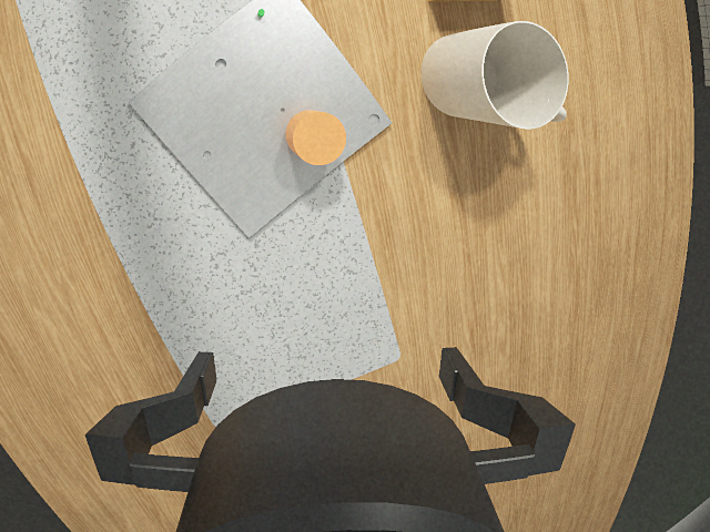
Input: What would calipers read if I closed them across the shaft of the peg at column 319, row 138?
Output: 0.047 m.
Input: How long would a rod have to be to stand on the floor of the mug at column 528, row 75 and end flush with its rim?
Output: 0.120 m.
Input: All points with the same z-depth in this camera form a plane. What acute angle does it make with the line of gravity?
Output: 64°.
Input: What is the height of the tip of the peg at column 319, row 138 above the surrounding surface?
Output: 0.051 m.
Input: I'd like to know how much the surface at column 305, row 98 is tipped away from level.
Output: 0°.
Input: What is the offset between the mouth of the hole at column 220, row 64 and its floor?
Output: 0.006 m.
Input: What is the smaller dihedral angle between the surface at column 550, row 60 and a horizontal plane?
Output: 90°.
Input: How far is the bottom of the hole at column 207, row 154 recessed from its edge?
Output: 0.004 m.
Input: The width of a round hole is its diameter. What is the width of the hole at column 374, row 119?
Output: 0.012 m.
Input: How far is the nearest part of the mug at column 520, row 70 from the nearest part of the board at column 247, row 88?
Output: 0.051 m.
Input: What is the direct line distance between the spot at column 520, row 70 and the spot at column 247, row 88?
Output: 0.273 m.
